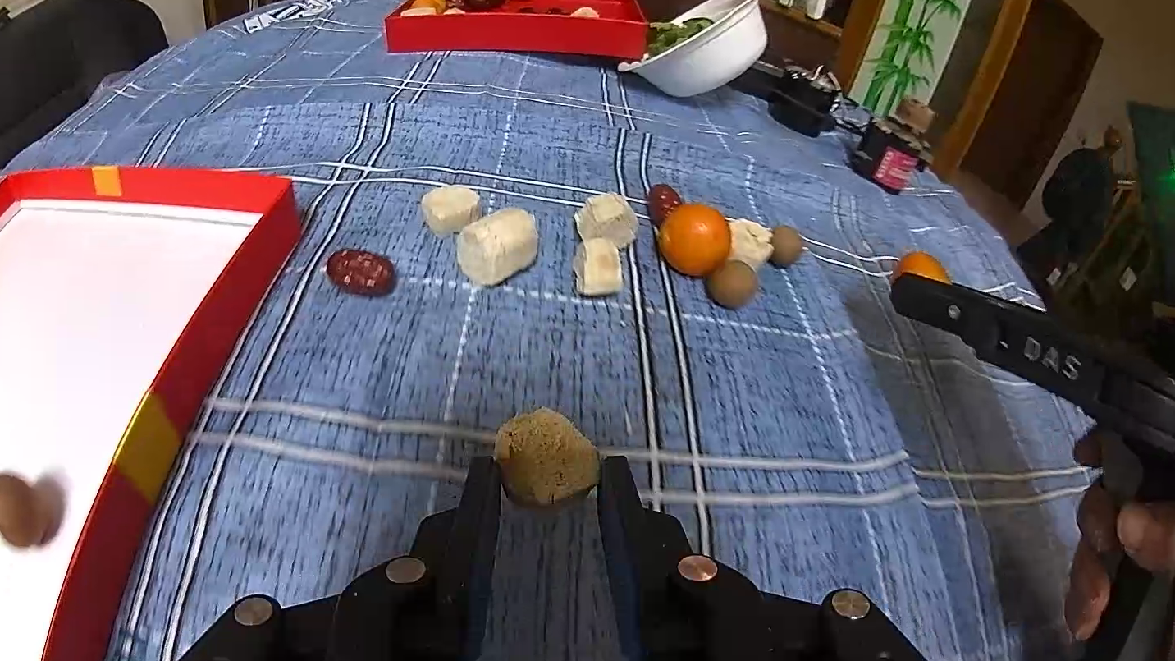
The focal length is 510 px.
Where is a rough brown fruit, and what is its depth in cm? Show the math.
Location: (546, 456)
Edges: (524, 412), (567, 503)
Span in the image = √((567 - 524)² + (503 - 412)²) = 101 px
Real span ≈ 2.5 cm
Depth = focal length · real span / span in the image = 510 · 2.5 / 101 = 12.6 cm
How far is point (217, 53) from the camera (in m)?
0.369
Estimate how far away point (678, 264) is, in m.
0.221
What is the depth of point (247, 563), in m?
0.118
